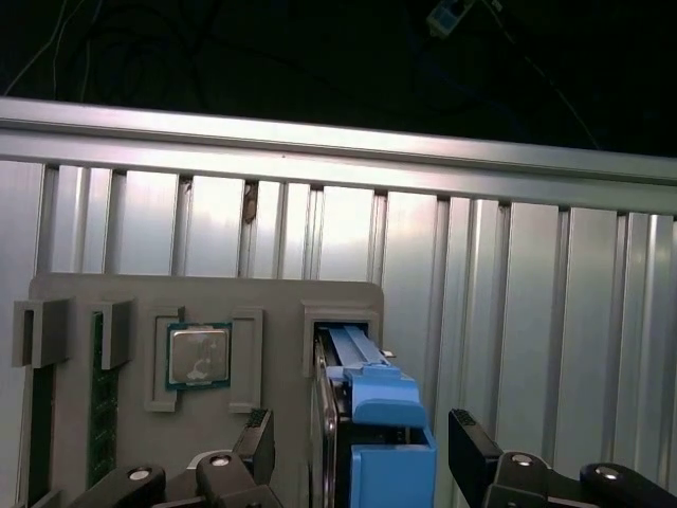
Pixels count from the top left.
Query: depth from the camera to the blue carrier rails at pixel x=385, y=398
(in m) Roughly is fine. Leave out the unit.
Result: 0.10
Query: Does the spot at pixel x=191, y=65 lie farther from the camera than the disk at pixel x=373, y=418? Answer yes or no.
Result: Yes
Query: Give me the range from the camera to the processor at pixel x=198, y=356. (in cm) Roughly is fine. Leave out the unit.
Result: 23
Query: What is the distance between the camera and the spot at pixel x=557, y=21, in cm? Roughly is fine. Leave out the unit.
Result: 115
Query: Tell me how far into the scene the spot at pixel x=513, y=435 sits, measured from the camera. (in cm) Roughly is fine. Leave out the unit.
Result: 26
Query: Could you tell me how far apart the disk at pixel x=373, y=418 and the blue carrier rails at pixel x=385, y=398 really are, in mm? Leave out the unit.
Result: 5
